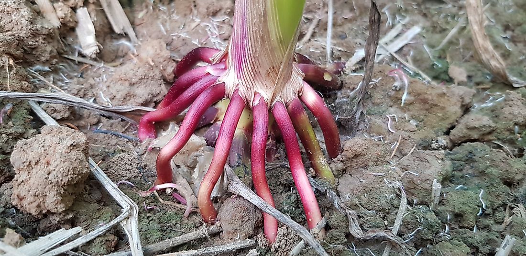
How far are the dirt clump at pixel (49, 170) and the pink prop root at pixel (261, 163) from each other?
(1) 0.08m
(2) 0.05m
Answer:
(1)
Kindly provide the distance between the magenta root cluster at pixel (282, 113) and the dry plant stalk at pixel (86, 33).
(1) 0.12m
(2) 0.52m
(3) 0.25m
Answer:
(1)
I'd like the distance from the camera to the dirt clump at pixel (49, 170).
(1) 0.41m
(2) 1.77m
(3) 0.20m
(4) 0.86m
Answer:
(3)
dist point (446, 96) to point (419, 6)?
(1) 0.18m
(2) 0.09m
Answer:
(2)
